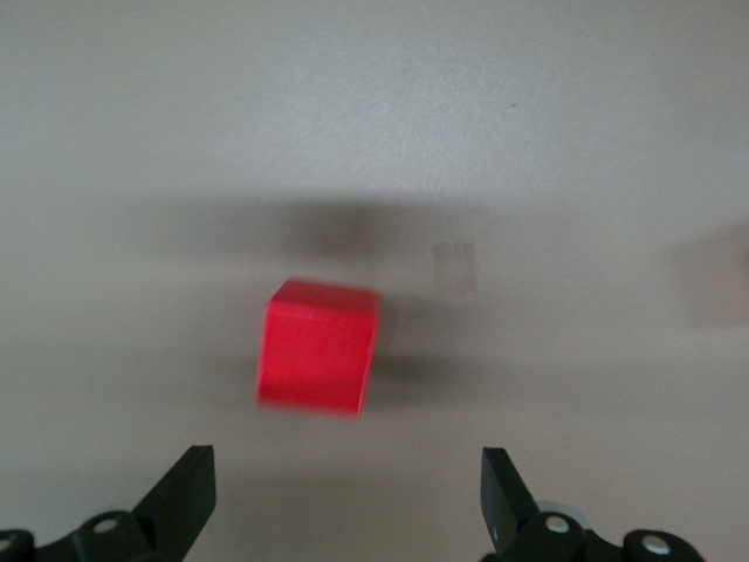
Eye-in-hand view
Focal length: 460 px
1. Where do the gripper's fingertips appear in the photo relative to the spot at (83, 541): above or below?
above
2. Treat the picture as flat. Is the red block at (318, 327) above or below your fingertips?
above
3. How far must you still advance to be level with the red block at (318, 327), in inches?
1.5 in
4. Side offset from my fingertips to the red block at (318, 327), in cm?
1.6 cm left
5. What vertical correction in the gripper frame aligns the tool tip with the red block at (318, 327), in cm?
4.1 cm up
